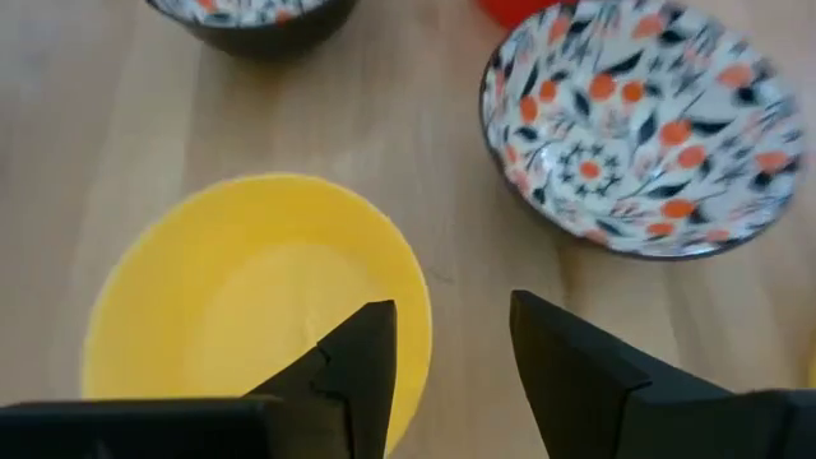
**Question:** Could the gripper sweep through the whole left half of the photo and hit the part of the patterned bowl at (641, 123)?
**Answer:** no

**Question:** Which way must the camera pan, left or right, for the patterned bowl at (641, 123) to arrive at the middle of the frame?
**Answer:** right

